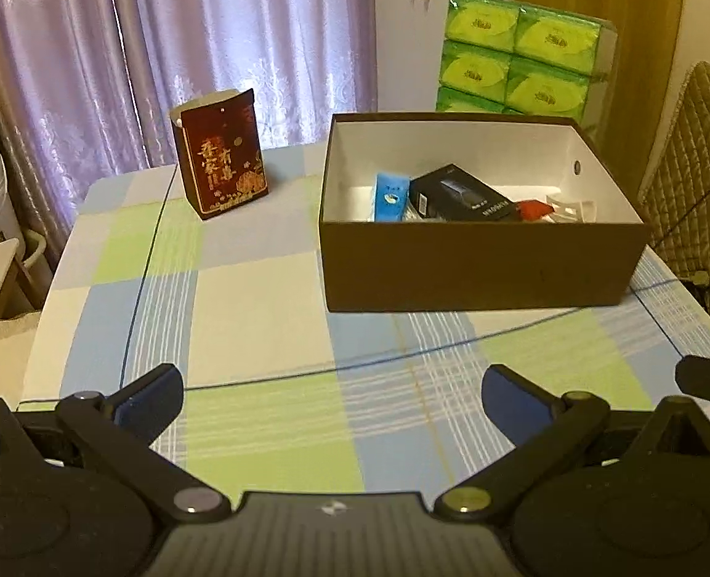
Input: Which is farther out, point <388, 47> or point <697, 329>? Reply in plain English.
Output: Depth comparison of point <388, 47> and point <697, 329>: the farther is point <388, 47>.
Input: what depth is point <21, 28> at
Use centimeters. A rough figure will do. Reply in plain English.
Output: Looking through the camera, point <21, 28> is about 101 cm away.
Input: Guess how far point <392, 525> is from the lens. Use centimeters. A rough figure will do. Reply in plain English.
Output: Point <392, 525> sits 6 cm from the camera.
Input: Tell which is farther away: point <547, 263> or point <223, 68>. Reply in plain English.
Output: Between point <547, 263> and point <223, 68>, the more distant from the lens is point <223, 68>.
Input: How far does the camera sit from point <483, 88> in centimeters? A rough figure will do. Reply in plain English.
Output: From the lens, point <483, 88> is about 67 cm away.
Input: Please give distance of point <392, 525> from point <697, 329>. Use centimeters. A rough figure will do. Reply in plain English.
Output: Straight-line distance, point <392, 525> to point <697, 329>: 56 cm.
